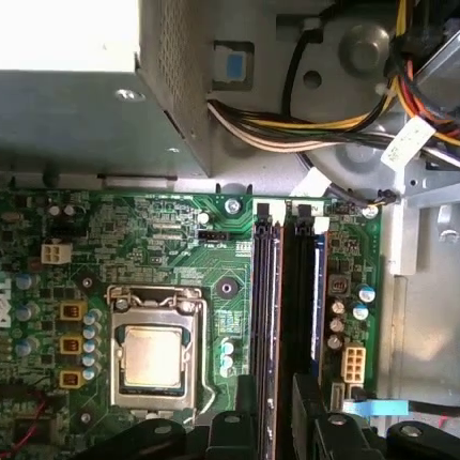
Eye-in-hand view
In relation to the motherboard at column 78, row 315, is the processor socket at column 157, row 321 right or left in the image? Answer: right
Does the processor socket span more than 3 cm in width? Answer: yes
